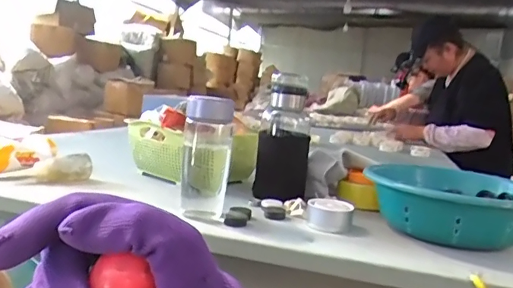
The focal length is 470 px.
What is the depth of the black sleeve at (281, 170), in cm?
85.8
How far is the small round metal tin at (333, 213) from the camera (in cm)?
69.8
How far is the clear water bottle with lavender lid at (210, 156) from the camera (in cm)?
70.3
